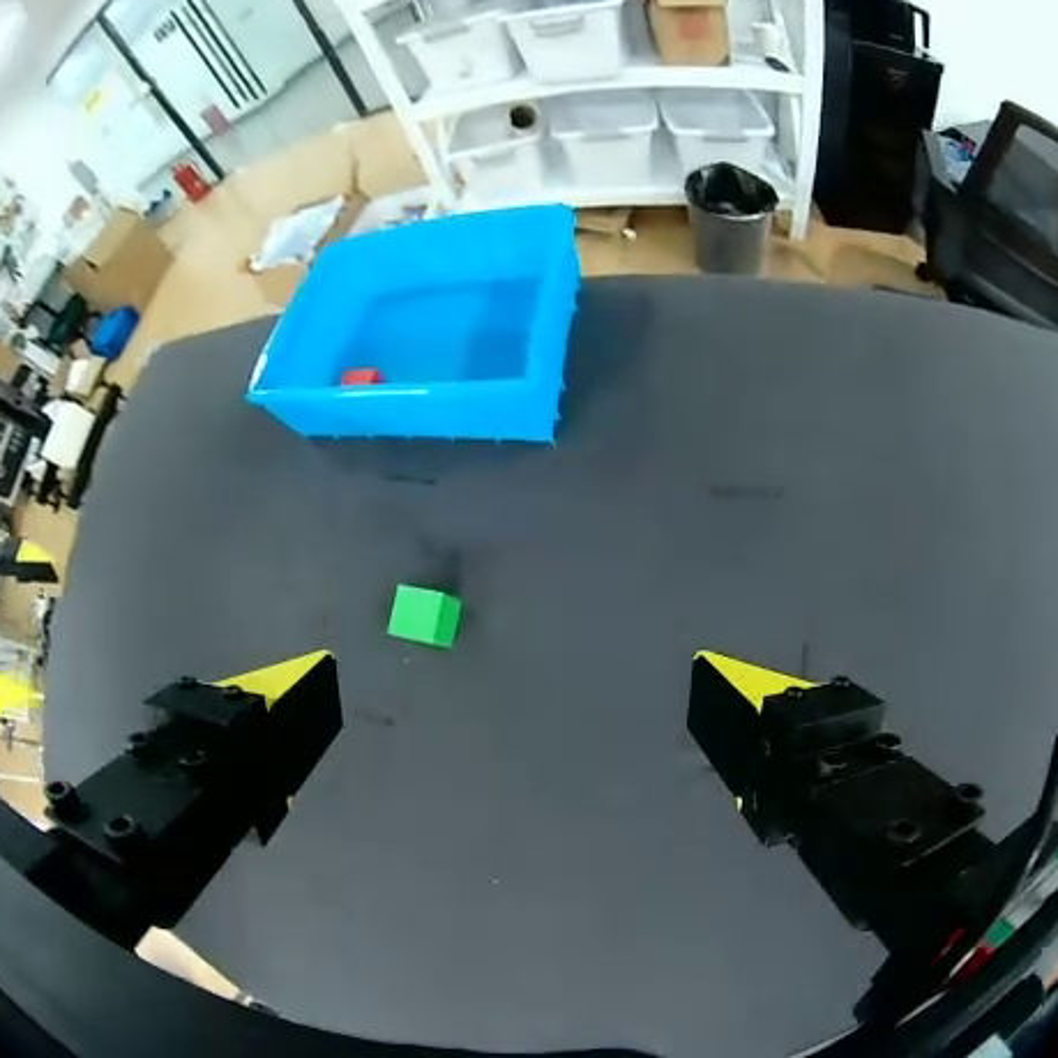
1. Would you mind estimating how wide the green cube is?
4.1cm, roughly.
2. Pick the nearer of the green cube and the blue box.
Going with the green cube.
